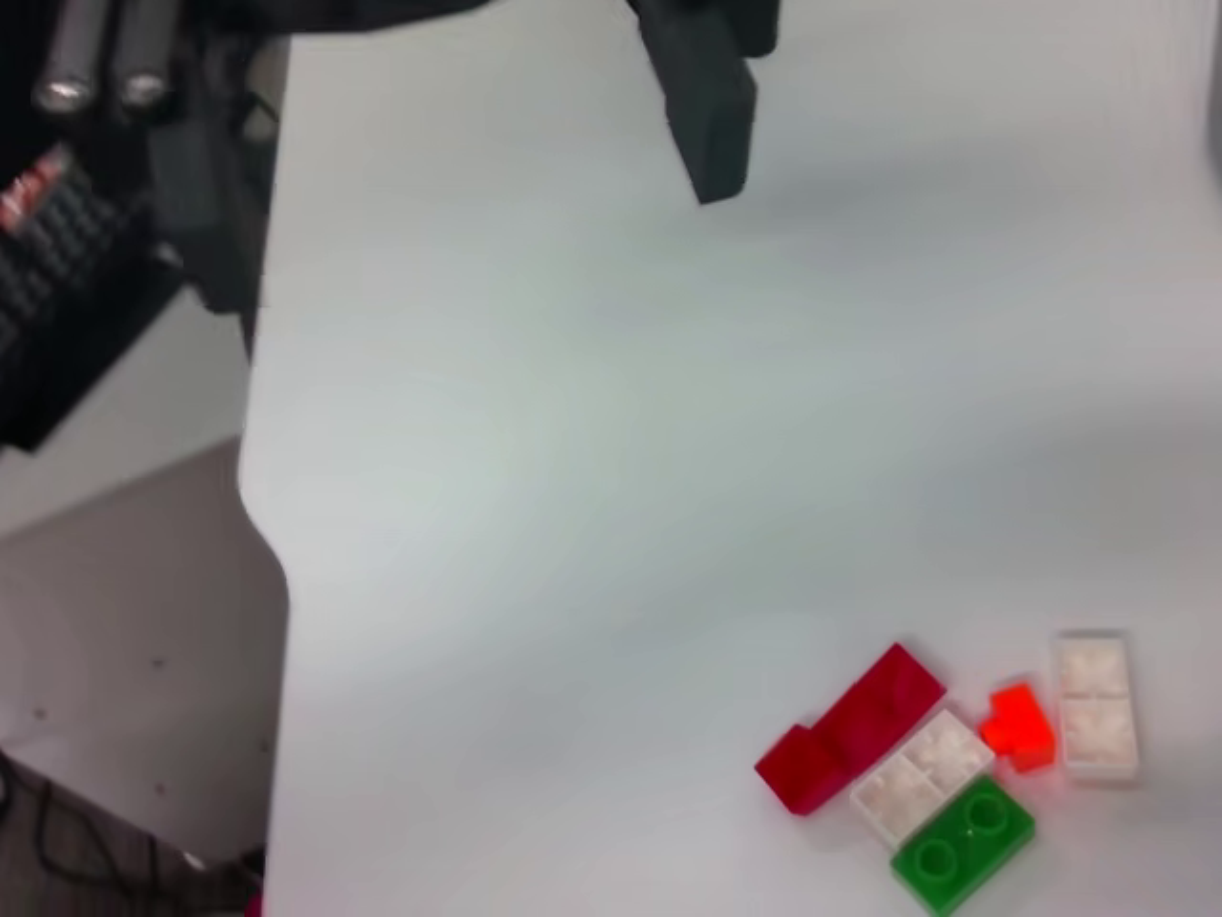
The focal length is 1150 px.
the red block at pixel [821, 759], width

Best guess: 1.6 cm.

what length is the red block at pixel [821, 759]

I make the red block at pixel [821, 759] about 4.8 cm.

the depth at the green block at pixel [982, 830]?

Maybe 26.2 cm.

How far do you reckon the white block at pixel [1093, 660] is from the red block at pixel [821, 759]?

7.0 cm

